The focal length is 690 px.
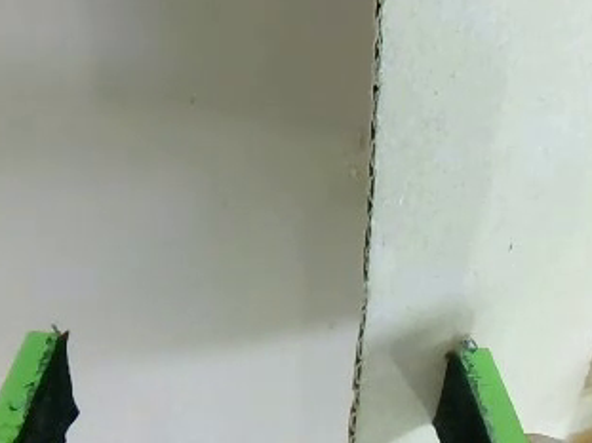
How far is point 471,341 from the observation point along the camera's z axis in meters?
0.141

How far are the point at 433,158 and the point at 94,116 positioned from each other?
0.508 ft

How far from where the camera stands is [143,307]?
0.911 ft

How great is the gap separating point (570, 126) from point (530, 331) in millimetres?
49

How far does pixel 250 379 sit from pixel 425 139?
0.731 ft

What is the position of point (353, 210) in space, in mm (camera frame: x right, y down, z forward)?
(25, -5, 295)

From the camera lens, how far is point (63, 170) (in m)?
0.241

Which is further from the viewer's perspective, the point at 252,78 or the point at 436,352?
the point at 252,78

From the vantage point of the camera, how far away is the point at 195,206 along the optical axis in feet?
0.875

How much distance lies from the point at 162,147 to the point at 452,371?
0.498 ft

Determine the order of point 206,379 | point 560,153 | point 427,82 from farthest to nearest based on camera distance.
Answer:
point 206,379
point 560,153
point 427,82

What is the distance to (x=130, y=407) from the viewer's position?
0.298 meters

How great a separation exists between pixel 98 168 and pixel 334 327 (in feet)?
0.445

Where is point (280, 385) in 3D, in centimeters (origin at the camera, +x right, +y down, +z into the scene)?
(-0.6, 7.8, 32.4)

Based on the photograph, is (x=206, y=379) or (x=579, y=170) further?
(x=206, y=379)

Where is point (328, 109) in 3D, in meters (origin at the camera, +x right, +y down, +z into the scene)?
(0.013, -0.044, 0.270)

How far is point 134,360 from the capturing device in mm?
287

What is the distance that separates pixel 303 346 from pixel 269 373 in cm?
2.0

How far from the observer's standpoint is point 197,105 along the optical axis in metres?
0.250

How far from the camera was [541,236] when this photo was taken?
0.467ft

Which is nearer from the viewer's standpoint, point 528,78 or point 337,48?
point 528,78

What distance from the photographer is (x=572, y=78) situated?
12.9cm

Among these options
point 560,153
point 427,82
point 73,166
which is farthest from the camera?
point 73,166
